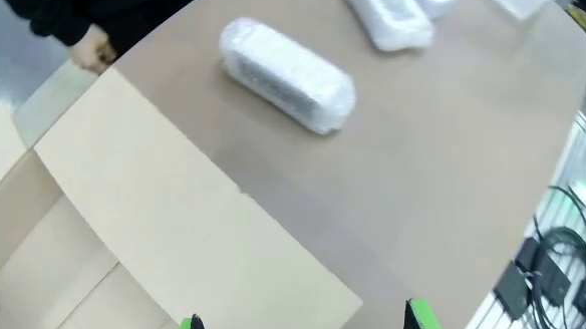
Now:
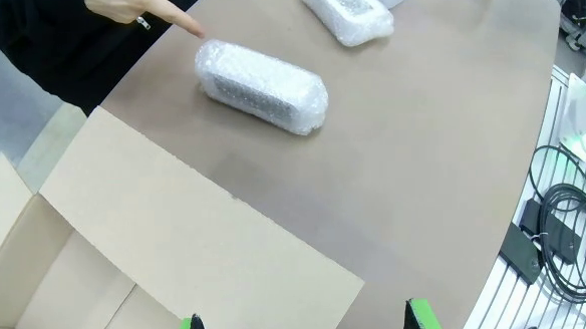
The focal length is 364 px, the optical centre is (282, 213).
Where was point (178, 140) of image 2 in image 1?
[188, 116]
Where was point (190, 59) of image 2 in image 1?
[217, 33]
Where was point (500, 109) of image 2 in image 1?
[521, 144]
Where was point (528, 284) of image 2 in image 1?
[512, 319]
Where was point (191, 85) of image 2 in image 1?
[212, 61]
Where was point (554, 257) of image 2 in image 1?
[542, 297]
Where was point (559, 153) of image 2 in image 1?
[565, 196]
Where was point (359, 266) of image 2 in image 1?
[356, 279]
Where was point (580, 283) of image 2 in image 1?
[563, 327]
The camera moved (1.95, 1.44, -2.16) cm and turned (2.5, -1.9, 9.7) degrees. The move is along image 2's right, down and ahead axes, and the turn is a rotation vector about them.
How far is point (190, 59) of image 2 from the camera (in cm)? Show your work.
In image 1: (217, 33)
Lens distortion: too large to triangulate
Estimated depth ≈ 50.9 cm
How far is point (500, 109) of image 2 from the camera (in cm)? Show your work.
In image 1: (521, 144)
Lens distortion: too large to triangulate
Estimated depth ≈ 47.3 cm
